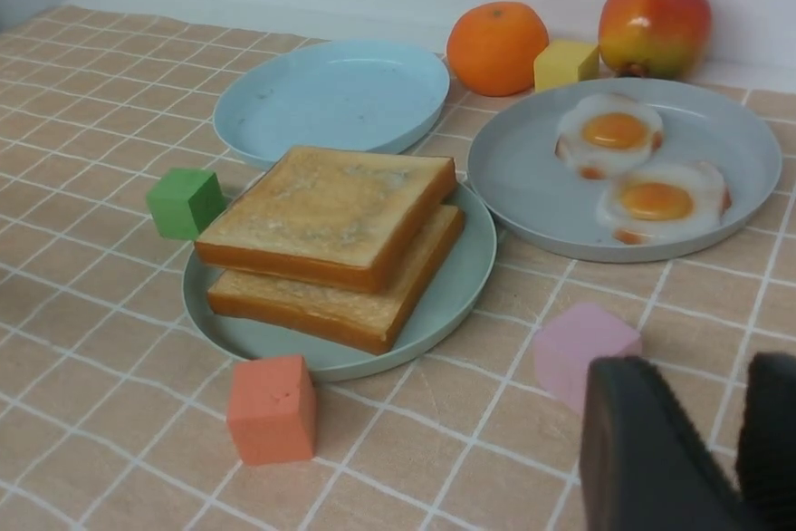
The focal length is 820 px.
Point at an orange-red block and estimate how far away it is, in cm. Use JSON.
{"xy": [273, 396], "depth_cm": 38.1}
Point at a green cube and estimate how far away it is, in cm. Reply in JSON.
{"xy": [186, 197], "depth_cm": 52.8}
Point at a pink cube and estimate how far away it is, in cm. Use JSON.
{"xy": [584, 334], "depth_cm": 38.0}
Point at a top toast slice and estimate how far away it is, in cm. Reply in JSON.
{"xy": [318, 228], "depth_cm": 45.5}
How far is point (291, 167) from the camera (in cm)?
52.2
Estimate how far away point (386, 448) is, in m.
0.389
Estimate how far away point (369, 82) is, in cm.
67.5
